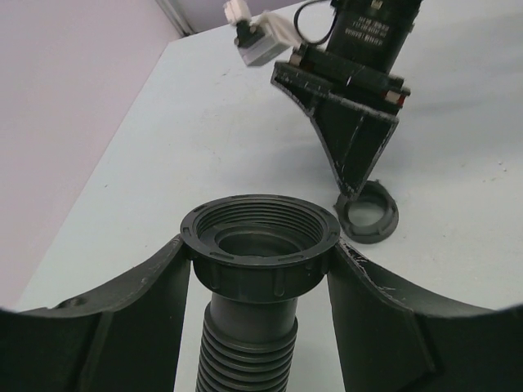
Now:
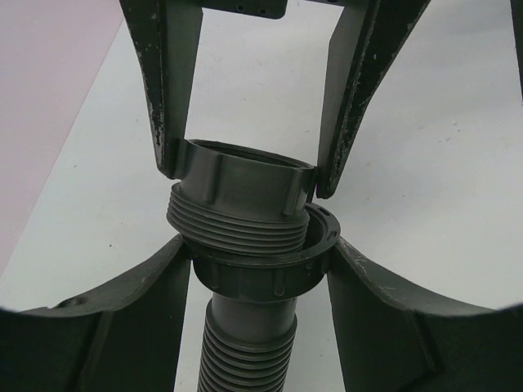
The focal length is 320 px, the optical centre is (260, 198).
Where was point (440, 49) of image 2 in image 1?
[481, 88]
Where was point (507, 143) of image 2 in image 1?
out of view
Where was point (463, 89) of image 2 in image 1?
[508, 128]
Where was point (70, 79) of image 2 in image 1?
[109, 103]
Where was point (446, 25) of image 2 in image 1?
[488, 65]
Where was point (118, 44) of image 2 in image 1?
[156, 72]
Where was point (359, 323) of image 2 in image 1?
on the gripper
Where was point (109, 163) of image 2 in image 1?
[138, 184]
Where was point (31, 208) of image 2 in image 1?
[59, 224]
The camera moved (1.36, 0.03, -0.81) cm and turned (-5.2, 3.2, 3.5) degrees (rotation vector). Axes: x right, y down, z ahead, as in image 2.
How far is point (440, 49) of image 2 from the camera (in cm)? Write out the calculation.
Match in image 1: (481, 88)
Lens distortion: too large to triangulate
Depth ≈ 34.9 cm
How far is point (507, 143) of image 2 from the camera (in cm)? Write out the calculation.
Match in image 1: out of view, so can't triangulate
Depth ≈ 28.0 cm
